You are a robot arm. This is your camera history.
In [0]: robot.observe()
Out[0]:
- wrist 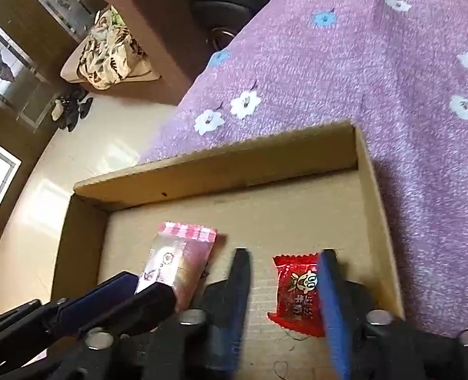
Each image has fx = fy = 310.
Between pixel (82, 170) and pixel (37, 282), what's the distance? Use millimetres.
860 millimeters
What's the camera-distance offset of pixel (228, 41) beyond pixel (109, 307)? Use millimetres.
1004 millimeters
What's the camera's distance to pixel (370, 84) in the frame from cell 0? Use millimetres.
180 millimeters
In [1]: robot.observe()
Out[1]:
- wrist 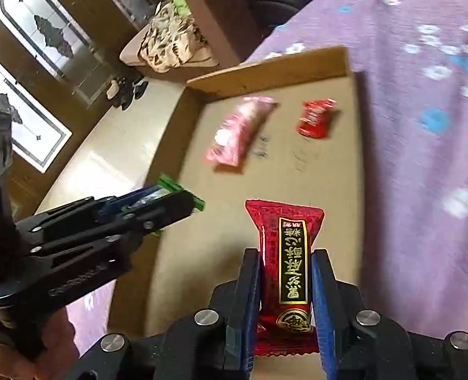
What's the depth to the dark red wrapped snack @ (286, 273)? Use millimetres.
112 millimeters
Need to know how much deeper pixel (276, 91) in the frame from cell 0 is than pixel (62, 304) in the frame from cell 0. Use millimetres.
72 millimeters
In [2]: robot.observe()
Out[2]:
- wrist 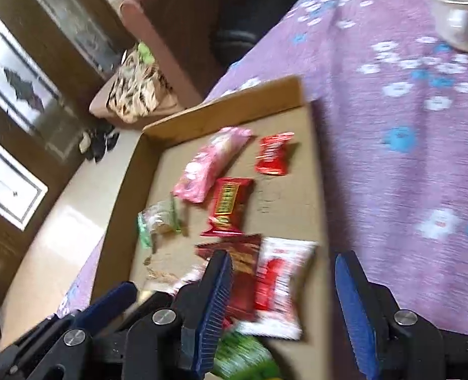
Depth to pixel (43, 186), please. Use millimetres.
2706 millimeters
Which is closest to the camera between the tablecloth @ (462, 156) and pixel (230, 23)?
the tablecloth @ (462, 156)
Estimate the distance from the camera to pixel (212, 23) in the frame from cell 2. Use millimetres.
1297 millimeters
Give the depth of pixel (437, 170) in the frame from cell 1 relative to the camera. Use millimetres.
201 millimeters
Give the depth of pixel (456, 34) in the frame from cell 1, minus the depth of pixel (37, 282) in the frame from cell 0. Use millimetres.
-1530 millimeters
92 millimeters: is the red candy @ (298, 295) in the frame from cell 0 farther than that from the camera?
yes
